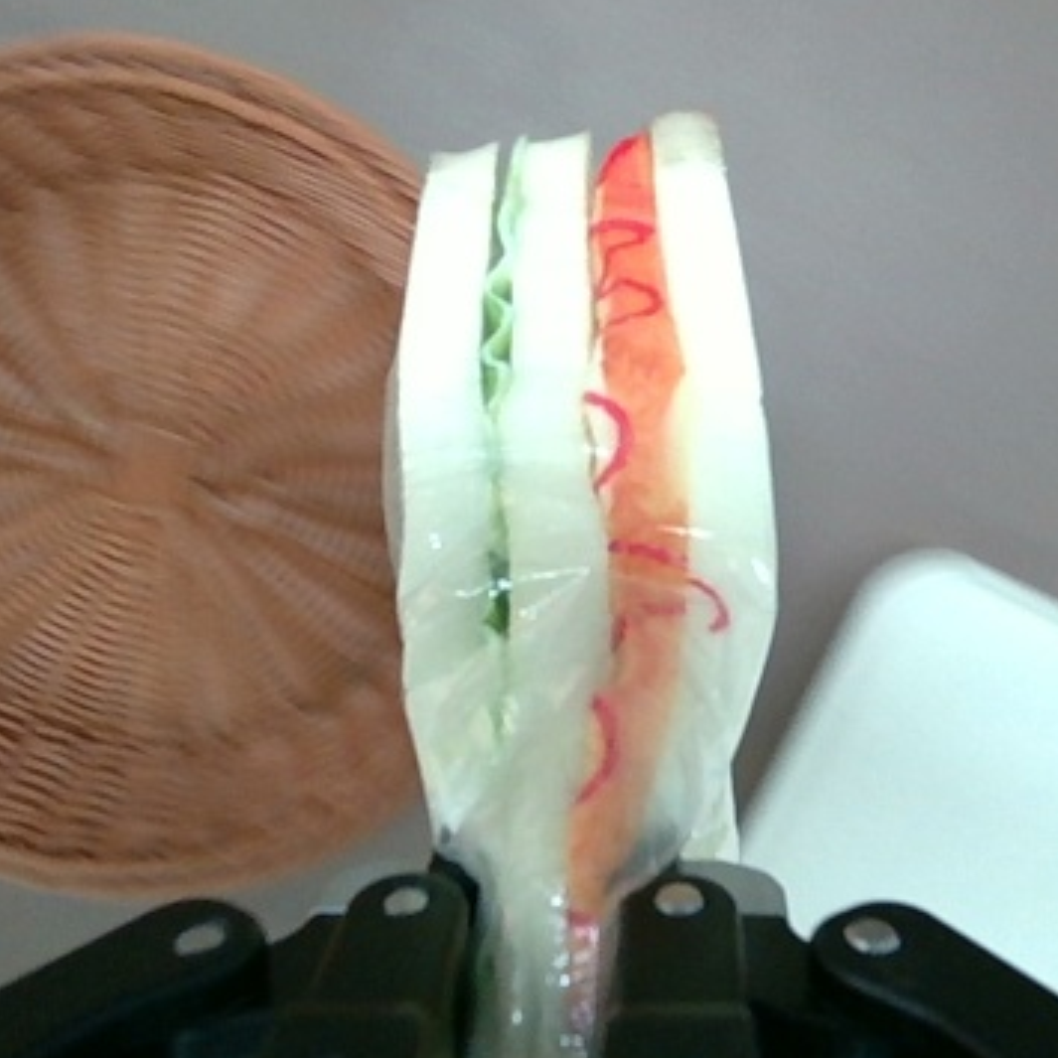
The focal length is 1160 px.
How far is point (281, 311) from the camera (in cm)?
42.3
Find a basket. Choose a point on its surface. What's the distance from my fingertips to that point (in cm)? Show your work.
Where the fingertips would meet: at (578, 809), depth ~ 16.3 cm
Basket: at (55, 320), depth ~ 42.2 cm
Forward = object depth - fingertip depth = 42.2 - 16.3 = 25.9 cm
Right of the fingertips ~ -21.1 cm
Down from the fingertips ~ -9.6 cm
Total distance = sqrt(forward**2 + right**2 + down**2) = sqrt(25.9**2 + (-21.1)**2 + (-9.6)**2) = 34.8 cm
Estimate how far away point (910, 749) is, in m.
0.459
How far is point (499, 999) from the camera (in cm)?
12.5
